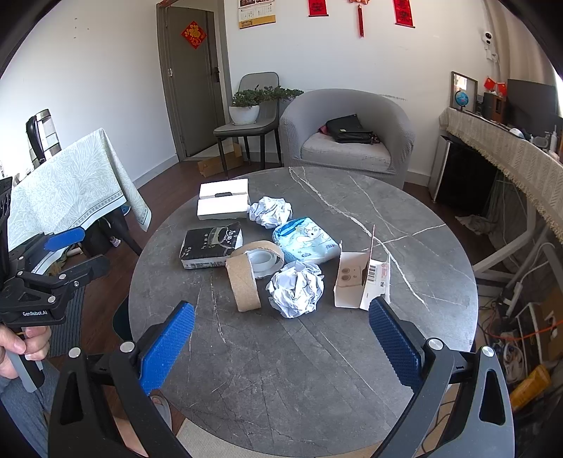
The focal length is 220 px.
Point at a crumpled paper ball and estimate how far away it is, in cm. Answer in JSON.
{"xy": [296, 290], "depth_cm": 18.3}
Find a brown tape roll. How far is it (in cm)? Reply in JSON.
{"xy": [246, 278], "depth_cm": 18.7}
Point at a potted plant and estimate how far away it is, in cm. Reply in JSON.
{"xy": [246, 106], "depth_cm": 122.5}
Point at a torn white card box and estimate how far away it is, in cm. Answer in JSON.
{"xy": [359, 282], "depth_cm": 21.6}
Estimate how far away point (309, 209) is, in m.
0.335
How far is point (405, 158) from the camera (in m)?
0.893
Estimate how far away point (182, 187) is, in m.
1.676
